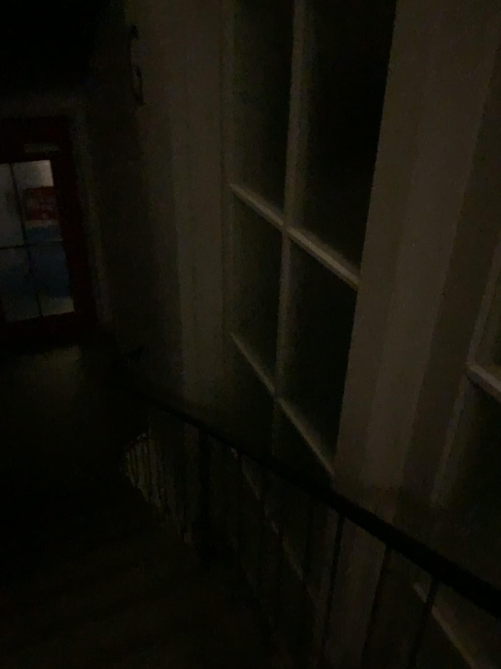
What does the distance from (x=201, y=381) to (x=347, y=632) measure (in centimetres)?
175

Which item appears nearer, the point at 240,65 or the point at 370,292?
the point at 370,292

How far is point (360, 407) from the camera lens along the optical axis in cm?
158

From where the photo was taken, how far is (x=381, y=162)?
131 centimetres

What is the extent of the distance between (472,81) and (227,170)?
174cm

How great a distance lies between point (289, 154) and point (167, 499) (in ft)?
6.95

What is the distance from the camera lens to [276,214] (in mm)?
2416

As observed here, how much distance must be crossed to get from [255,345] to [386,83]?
6.90 ft

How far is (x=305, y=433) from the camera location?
2387 mm

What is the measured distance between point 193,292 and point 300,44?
1.56 metres

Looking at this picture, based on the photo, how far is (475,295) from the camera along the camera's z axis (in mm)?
1368

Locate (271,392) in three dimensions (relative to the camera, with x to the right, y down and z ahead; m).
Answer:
(0.11, 0.32, 2.74)

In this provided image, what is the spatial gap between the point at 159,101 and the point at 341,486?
1.92m

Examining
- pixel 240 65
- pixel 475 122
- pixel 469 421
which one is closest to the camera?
pixel 475 122

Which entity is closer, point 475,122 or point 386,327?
point 475,122

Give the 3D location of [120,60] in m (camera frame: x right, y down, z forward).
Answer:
(-0.83, -1.71, 3.55)

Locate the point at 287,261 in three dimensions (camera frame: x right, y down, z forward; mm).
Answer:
(156, -273, 2299)

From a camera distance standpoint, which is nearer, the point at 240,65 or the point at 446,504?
the point at 446,504

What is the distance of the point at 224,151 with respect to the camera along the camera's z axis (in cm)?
274

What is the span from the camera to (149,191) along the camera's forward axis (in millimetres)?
3469

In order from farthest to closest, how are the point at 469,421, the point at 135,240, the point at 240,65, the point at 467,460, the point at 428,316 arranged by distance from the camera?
the point at 135,240 > the point at 240,65 > the point at 467,460 > the point at 469,421 > the point at 428,316

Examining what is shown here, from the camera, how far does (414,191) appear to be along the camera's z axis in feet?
4.09

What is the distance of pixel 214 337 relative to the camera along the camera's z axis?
3287 mm
